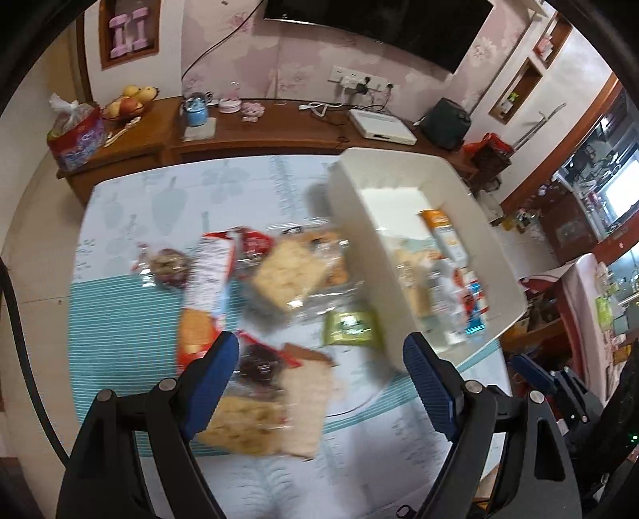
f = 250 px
Find the distance between the surface at (x=394, y=100) and the wooden sideboard seen at (x=280, y=132). Report lengths in millimeters. Just the number.
Answer:
799
what depth is the long red cracker pack seen at (x=208, y=288) at
Report lengths in millimeters. Just the number.
Answer:
221
Is it the case that the wooden sideboard seen at (x=280, y=132) lies farther from the camera than the green packet seen at (x=352, y=327)? Write 1 for yes and 0 for no.
Answer:
1
